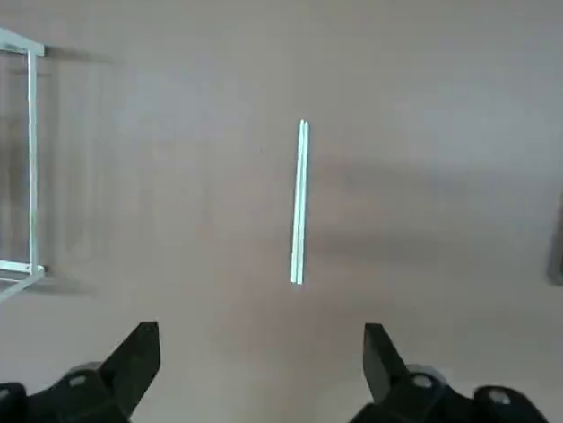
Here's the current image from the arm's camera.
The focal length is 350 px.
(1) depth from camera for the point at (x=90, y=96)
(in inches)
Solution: 17.9 inches
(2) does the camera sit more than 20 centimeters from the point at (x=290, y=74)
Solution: yes
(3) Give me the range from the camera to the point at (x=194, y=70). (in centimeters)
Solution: 45.1 centimeters
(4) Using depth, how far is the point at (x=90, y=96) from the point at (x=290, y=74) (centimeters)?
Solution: 26.5 centimeters
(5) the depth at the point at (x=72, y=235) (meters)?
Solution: 0.491 meters
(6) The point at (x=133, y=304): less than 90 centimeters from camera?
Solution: yes
